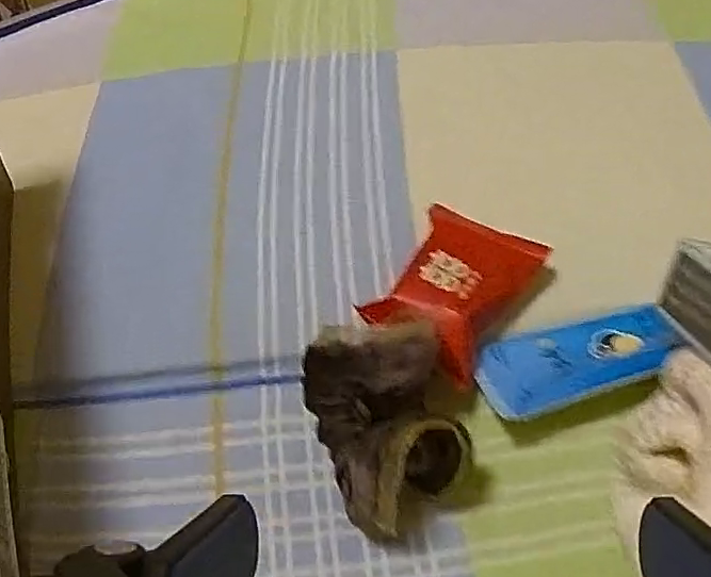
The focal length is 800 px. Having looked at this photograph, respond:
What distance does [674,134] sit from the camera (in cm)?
33.9

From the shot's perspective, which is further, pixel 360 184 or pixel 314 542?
pixel 360 184

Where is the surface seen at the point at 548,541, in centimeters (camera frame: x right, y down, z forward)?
(5.9, 7.9, 23.3)

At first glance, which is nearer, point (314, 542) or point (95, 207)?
point (314, 542)

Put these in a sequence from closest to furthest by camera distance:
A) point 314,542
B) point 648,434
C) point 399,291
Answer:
point 648,434, point 314,542, point 399,291

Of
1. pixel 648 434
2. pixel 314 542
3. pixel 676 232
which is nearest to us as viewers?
pixel 648 434

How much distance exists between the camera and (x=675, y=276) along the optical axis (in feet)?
0.744

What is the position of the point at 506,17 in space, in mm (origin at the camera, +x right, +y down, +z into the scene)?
(76, -142, 393)

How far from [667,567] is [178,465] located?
17.3 cm

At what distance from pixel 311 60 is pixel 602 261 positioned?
173 millimetres

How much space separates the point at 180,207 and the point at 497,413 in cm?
15.4

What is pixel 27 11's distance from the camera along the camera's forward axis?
15.71 inches

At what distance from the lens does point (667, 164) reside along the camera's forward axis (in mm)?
327

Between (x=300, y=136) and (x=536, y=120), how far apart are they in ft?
0.346

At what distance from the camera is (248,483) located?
0.250 metres

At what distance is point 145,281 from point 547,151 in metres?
0.176

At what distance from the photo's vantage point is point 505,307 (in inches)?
10.95

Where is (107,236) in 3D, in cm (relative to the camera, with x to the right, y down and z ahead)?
(-10.2, -2.1, 31.4)

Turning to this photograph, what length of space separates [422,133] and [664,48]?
14.6 cm

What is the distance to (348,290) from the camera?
0.965ft

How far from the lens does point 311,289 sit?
0.967 feet

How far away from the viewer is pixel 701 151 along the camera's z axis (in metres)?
0.332

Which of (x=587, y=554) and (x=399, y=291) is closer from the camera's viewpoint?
(x=587, y=554)
